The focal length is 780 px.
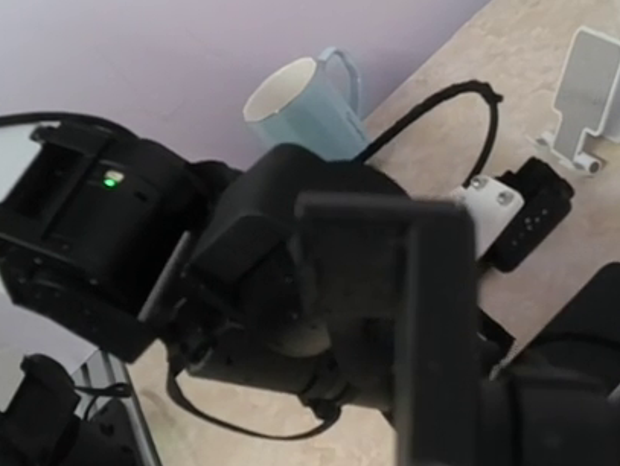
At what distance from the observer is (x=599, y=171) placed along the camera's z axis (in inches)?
20.68

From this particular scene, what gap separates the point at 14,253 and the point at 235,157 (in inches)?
20.88

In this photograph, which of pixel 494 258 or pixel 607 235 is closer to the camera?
pixel 494 258

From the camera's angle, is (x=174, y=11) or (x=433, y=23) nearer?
(x=174, y=11)

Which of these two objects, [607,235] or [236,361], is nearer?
[236,361]

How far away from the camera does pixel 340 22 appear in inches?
31.80

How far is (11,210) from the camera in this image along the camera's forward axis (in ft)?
0.962

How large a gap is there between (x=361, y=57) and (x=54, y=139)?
1.832 feet

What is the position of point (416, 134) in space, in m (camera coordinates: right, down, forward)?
(0.099, -0.091, 0.715)

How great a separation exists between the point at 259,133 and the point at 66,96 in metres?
0.201

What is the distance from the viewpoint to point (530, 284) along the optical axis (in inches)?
19.51

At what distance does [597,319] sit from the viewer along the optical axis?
431mm

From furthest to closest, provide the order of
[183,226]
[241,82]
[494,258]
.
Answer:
1. [241,82]
2. [494,258]
3. [183,226]

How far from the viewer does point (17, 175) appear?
1.001 feet

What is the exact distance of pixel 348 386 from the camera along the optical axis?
33.6 centimetres

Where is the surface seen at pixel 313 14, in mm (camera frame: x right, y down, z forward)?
(2, -227, 793)

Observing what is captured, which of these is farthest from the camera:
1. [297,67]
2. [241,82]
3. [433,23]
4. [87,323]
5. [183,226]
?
[433,23]

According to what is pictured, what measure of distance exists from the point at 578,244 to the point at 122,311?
31.8cm

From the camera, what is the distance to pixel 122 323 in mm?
299

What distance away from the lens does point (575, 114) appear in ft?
1.766

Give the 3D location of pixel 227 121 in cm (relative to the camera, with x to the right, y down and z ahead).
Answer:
(-8.5, -11.5, 79.7)

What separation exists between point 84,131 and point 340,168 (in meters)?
0.118

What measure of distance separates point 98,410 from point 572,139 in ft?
1.650
